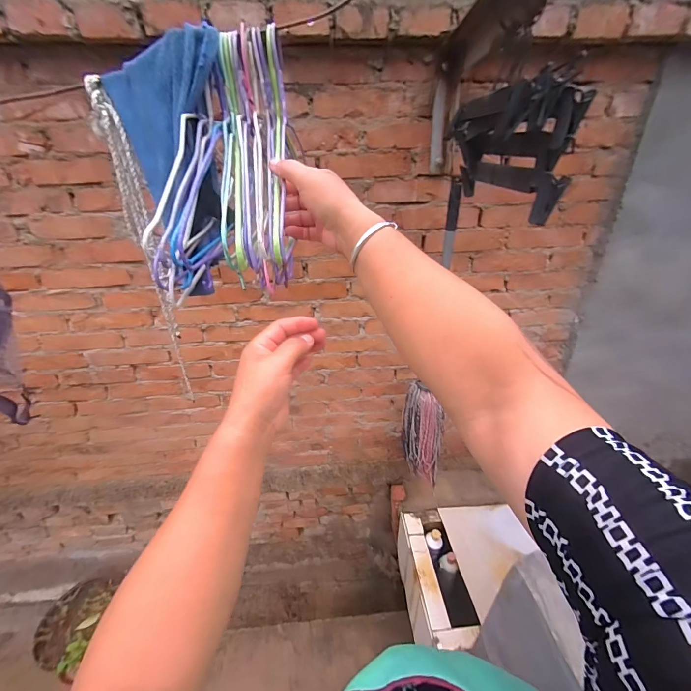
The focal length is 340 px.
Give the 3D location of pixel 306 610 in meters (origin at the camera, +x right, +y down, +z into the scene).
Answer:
(-0.164, 1.122, 1.428)

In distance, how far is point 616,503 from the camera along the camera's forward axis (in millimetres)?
169

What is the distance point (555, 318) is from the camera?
1.10m

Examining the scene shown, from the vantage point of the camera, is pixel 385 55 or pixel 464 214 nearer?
pixel 385 55

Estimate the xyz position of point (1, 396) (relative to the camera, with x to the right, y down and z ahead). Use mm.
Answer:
(-642, 95, 628)

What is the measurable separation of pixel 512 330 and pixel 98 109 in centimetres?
51.0

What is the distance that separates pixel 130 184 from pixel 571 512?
55.7 centimetres

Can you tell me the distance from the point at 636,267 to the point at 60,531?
2585 millimetres

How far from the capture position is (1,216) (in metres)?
0.85

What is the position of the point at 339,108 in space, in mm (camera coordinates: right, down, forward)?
(-15, -562, 799)

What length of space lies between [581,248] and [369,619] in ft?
4.82

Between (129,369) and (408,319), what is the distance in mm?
1109

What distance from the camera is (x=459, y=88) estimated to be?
756 mm

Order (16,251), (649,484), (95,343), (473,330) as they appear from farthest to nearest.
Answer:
(95,343), (16,251), (473,330), (649,484)

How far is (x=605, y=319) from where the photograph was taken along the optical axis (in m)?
1.23

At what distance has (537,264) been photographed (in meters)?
1.03

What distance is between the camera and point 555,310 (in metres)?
1.08

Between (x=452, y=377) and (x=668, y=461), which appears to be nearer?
(x=452, y=377)

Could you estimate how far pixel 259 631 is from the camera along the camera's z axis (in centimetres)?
118.7

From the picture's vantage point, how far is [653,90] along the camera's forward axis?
82.8 cm

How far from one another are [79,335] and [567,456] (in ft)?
4.16

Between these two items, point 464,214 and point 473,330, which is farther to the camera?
point 464,214

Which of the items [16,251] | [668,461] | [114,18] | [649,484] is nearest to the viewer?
[649,484]
